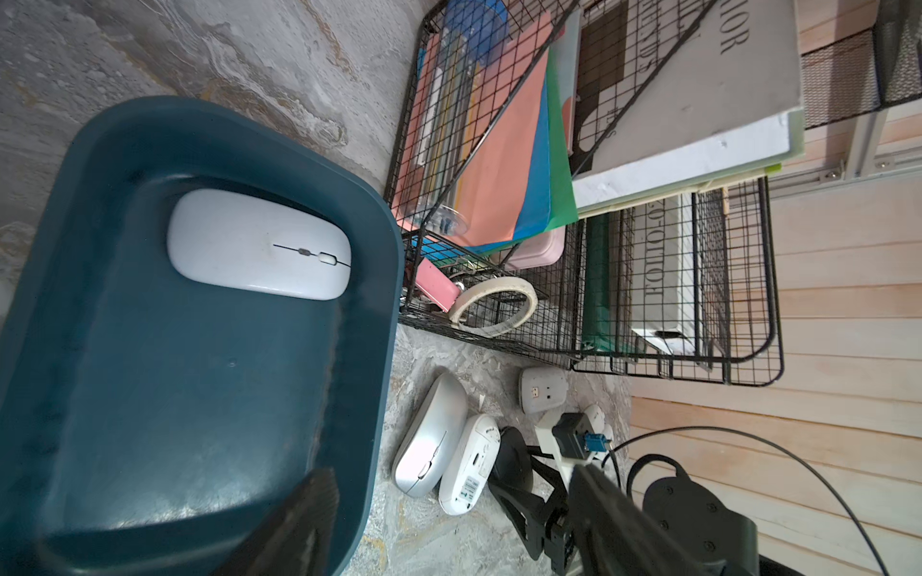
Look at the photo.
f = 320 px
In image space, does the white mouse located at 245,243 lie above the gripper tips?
yes
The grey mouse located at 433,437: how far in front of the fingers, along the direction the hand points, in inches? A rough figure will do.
6
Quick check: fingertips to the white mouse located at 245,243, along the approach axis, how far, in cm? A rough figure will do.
13
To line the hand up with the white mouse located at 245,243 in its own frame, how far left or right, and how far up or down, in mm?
left: 129 and up: 24
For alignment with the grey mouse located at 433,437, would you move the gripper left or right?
left
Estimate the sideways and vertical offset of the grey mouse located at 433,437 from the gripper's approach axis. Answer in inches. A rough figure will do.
left: 1 and down: 6
